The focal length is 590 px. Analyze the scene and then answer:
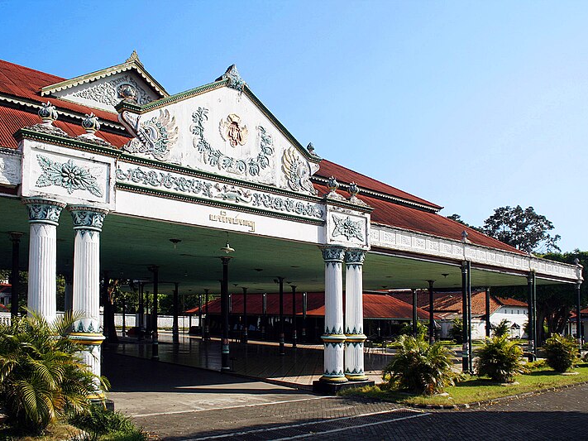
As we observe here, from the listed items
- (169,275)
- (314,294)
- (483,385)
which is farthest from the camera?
(314,294)

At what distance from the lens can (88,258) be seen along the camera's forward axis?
39.4 feet

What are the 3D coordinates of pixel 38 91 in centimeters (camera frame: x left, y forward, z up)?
(683, 1600, 345)

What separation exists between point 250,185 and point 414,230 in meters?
7.39

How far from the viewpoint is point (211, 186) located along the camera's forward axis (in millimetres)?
14414

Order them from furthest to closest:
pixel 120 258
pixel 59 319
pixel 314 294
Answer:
pixel 314 294, pixel 120 258, pixel 59 319

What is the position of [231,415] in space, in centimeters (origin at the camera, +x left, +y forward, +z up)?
(138, 1326, -434)

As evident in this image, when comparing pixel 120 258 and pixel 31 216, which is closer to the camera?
pixel 31 216

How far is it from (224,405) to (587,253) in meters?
32.2

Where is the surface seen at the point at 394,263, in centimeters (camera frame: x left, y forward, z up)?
(-385, 2284, -165)

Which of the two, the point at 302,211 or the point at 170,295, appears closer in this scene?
the point at 302,211

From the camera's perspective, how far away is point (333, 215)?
1758 centimetres

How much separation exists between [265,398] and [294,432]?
179 inches

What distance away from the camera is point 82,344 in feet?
37.5

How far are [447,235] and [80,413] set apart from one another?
16.5 metres

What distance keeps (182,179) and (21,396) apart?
632 centimetres

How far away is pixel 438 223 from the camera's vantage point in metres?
25.0

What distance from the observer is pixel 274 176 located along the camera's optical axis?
16087mm

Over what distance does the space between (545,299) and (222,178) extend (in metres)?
31.7

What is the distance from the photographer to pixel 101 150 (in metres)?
12.3

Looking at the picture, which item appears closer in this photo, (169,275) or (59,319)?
(59,319)

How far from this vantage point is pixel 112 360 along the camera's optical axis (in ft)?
89.1

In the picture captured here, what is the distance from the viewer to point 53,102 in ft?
51.1
